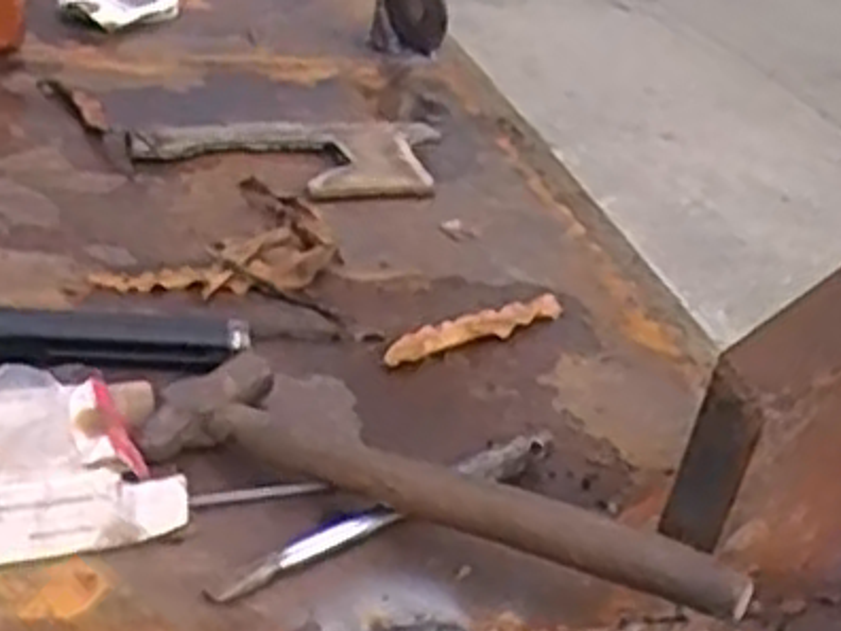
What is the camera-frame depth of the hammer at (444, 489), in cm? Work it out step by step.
Edges: (152, 412), (752, 582)
Physical size parallel to the image plane ≈ 28.6 cm
Apparent size = √((752 − 152)² + (582 − 412)²) = 624 px
Focal length ≈ 1280 px
Distance = focal length × physical size ÷ apparent size = 1280 × 28.6 ÷ 624 = 58.7 cm
